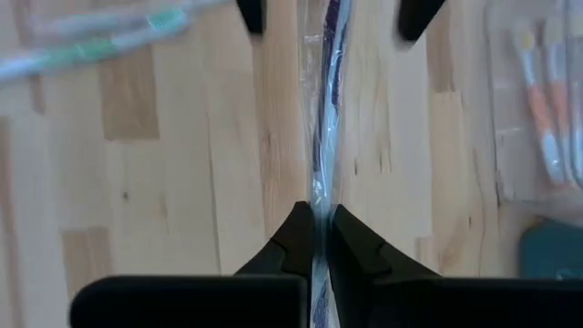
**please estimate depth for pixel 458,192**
0.313 m

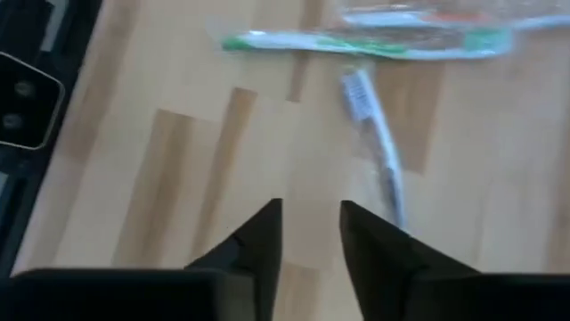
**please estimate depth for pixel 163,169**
0.180 m

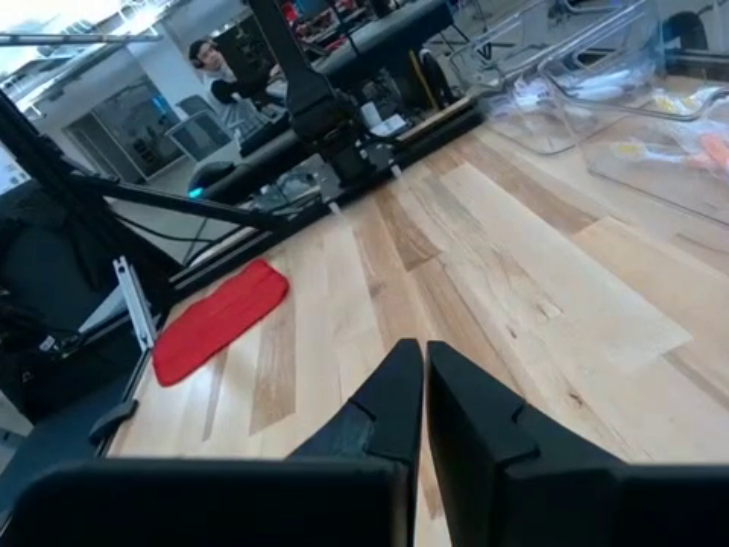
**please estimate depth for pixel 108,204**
0.745 m

